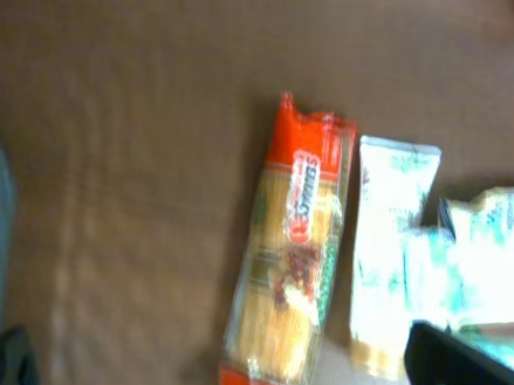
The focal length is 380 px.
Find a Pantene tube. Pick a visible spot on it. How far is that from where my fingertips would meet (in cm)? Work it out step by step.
Where the fingertips would meet: pixel (218, 346), depth: about 9.5 cm
Pantene tube: pixel (399, 164), depth: about 36.2 cm
Ahead = object depth - fingertip depth = 36.2 - 9.5 = 26.7 cm
Right of the fingertips: about 17.0 cm
Down from the fingertips: about -7.9 cm
Distance = sqrt(ahead^2 + right^2 + down^2) = sqrt(26.7^2 + 17.0^2 + (-7.9)^2) = 32.6 cm
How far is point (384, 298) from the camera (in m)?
0.329
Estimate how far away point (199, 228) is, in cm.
35.7
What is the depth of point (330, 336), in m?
0.363
